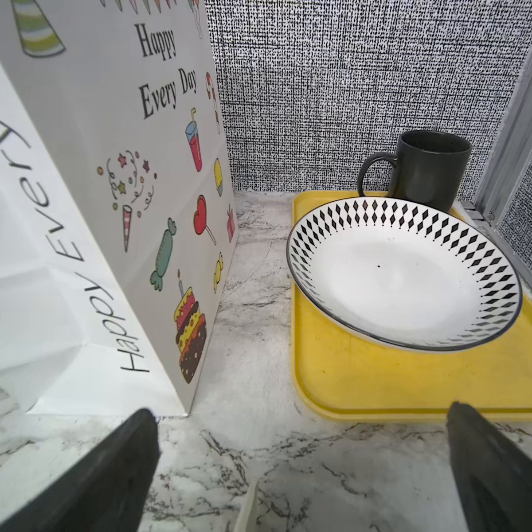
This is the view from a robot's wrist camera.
Would a 20 centimeters advance along the gripper axis move the fingertips beyond the level of the black mug?
A. Yes
B. No
Answer: B
From the wrist camera's view, toward which side should the black mug be moved to get in line with the gripper?
A. left
B. right
Answer: A
Is the patterned plate @ (402, 272) right of the claw?
A. No
B. Yes
Answer: B
Left or right: which way does the patterned plate @ (402, 272) travel to reach the yellow tray @ (521, 377) in this shot?
A. right
B. left
Answer: A
